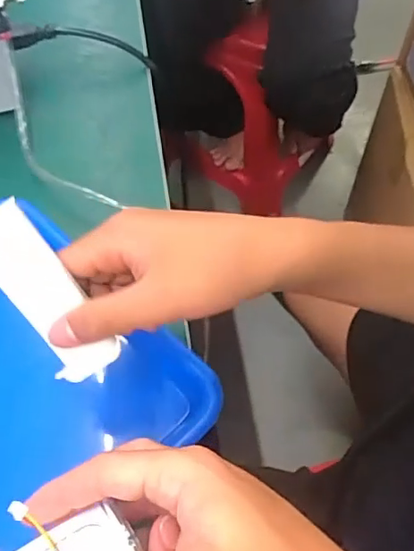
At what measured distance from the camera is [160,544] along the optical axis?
0.224 m

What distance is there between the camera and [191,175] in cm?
120.2

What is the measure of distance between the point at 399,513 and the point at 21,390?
1.096 feet

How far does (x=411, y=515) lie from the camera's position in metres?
0.428

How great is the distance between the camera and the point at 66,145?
551 millimetres

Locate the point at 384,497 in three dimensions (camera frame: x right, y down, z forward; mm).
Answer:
(154, 195, 467)

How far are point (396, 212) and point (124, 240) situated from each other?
71.4 cm

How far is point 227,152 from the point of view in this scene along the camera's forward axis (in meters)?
1.215

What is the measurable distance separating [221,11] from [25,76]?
25.05 inches

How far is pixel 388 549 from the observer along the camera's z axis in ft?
1.396

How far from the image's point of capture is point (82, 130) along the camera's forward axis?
0.550 metres

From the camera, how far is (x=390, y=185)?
0.910 meters

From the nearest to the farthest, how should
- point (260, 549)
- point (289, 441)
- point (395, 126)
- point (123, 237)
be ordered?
point (260, 549) < point (123, 237) < point (395, 126) < point (289, 441)

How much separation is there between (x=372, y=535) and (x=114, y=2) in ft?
1.993

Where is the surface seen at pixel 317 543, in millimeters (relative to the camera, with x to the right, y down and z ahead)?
(41, 100, 197)

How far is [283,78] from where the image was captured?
0.828 metres

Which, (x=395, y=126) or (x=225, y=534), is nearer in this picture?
(x=225, y=534)

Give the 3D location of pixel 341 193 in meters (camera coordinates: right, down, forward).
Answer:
(0.325, -0.199, 1.339)

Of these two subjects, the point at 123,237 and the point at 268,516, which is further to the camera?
the point at 123,237

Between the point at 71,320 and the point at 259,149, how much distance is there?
0.963m

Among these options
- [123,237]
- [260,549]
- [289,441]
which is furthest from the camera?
[289,441]

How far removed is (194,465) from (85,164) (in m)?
0.417

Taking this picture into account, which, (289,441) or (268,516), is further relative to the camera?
(289,441)
